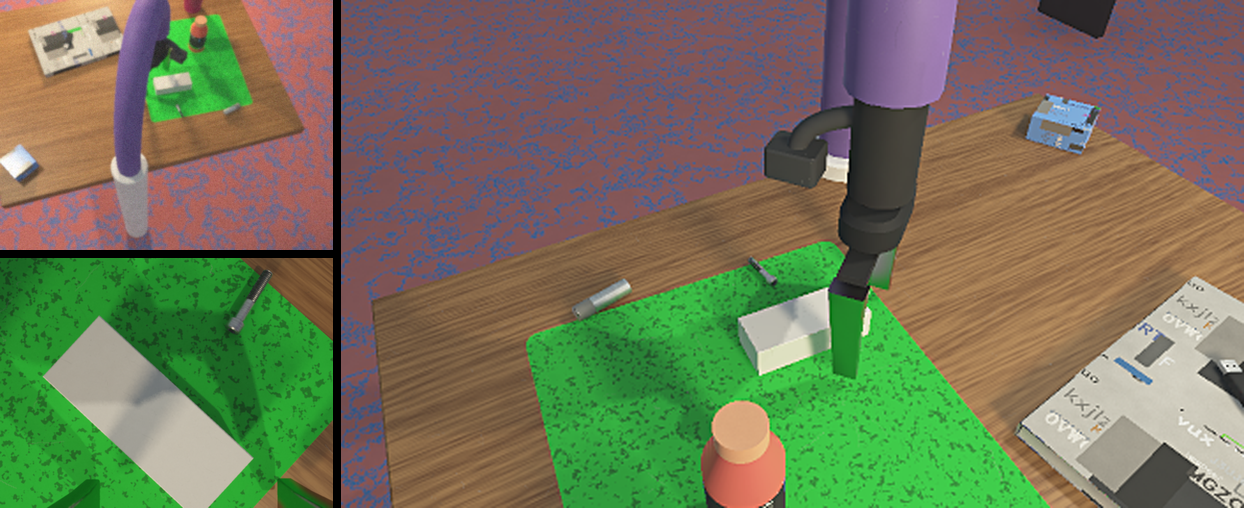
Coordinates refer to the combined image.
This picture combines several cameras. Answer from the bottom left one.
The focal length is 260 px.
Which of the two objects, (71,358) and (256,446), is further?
(256,446)

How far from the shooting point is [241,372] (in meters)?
0.151

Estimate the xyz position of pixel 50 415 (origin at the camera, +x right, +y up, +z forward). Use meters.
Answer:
(-0.067, -0.019, 0.152)

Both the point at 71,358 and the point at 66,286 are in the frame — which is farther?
the point at 66,286

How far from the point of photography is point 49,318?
0.500 feet

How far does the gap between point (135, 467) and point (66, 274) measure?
0.390ft

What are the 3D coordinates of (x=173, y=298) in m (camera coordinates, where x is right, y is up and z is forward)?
(0.004, 0.049, 0.152)

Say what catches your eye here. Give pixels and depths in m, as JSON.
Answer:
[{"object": "bolt", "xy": [248, 303], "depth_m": 0.144}, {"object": "block", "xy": [147, 416], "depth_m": 0.123}]

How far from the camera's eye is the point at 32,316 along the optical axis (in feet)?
0.500

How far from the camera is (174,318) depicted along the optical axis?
0.152m

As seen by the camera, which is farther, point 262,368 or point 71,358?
point 262,368

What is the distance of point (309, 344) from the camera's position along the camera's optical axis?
0.495 ft

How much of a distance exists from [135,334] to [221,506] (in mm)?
111

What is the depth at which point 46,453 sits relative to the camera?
15.1cm

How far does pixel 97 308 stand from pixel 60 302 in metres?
0.022

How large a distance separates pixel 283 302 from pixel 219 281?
0.128ft

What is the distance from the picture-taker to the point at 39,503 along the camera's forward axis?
151mm

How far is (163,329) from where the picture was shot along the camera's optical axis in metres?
0.152
